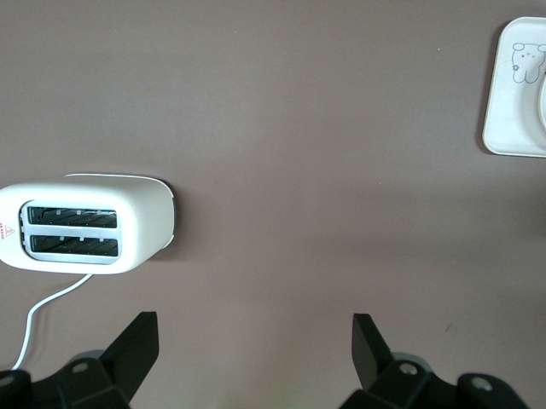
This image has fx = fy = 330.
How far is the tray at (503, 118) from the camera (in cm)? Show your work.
Real size ≈ 22.1 cm
Edges: (514, 20), (514, 155)
Apparent size = 155 − 20 = 135 px
Depth = focal length × real size ÷ apparent size = 330 × 22.1 ÷ 135 = 54.0 cm
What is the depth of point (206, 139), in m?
0.590
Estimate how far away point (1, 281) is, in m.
0.650
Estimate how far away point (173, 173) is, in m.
0.603
